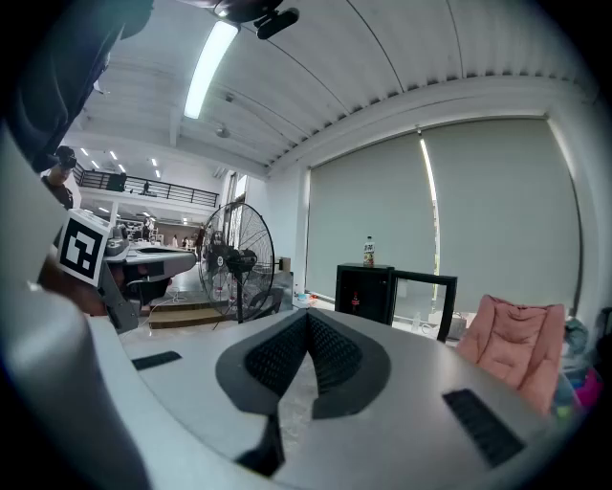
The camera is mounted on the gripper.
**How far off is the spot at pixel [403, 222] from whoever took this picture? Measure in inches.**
53.5

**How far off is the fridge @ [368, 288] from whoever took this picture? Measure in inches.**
38.4

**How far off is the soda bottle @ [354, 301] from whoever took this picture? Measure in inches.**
41.3

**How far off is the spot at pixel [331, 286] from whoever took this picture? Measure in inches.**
76.9

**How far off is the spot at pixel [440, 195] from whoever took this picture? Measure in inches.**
42.7

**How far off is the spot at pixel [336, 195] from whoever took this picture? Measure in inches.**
78.8

